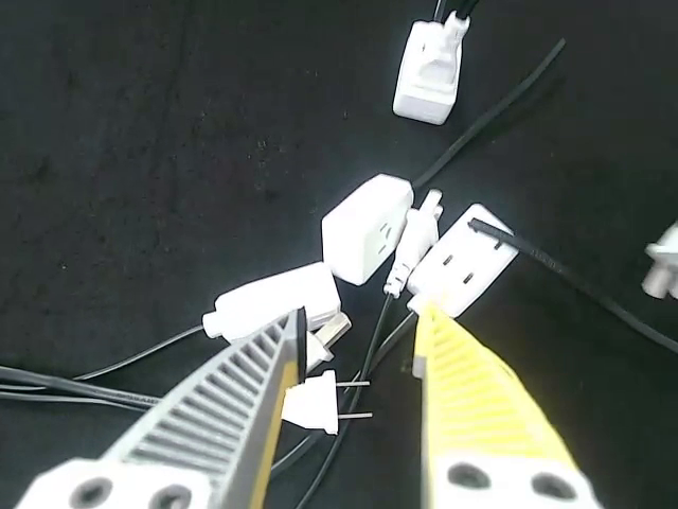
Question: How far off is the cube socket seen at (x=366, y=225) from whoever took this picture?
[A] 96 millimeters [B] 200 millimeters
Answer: [B]

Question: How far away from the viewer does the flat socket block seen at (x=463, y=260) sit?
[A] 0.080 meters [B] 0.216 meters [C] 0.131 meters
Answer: [B]

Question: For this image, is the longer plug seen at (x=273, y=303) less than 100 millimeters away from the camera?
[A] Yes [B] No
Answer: [B]

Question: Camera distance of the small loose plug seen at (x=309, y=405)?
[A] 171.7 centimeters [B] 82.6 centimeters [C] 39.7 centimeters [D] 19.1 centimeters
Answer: [D]

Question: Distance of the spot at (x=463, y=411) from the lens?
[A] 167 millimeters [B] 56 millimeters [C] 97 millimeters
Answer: [C]

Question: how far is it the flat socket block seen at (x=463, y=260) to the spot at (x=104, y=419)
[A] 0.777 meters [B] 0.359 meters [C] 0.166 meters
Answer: [C]

